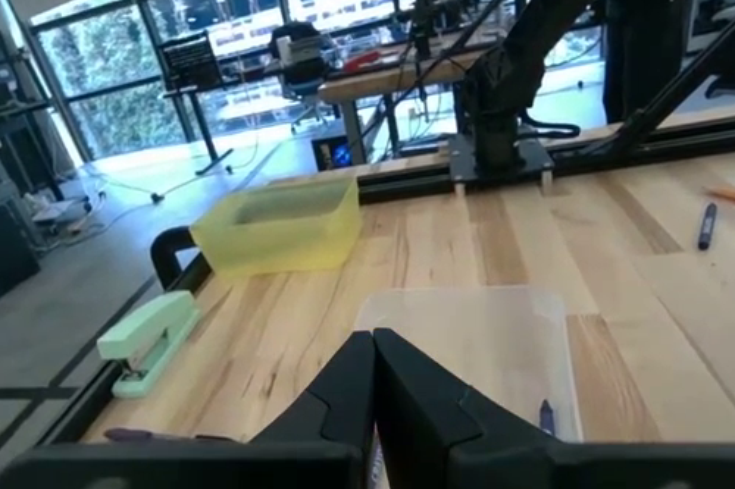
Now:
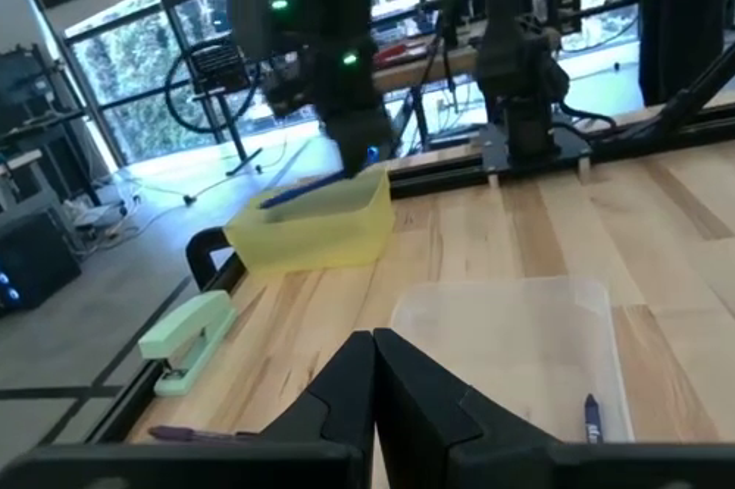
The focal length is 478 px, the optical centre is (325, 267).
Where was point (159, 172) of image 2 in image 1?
[126, 169]
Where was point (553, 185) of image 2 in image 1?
[516, 197]
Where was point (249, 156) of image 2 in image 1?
[219, 156]
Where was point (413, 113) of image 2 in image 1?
[385, 120]
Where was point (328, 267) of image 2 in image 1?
[295, 271]
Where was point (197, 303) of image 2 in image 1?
[160, 303]
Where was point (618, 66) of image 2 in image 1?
[581, 84]
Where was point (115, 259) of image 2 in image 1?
[76, 256]
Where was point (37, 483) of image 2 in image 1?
on the gripper
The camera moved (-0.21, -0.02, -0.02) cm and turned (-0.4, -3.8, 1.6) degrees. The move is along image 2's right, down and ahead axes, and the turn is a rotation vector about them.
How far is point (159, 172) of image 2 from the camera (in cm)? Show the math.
Match in image 1: (126, 169)
Lens distortion: small
Without the rotation = (126, 169) rotated by (0.4, 3.8, -1.6) degrees = (159, 173)
Disparity in y = 173 - 172 = 1 px, too small to triangulate
Depth by eye ≈ 493.6 cm
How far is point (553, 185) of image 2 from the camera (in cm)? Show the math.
Match in image 1: (516, 197)
Lens distortion: small
Without the rotation = (516, 197) rotated by (0.4, 3.8, -1.6) degrees = (552, 186)
Disparity in x = 552 - 553 = -1 px, too small to triangulate
Depth by eye ≈ 56.6 cm
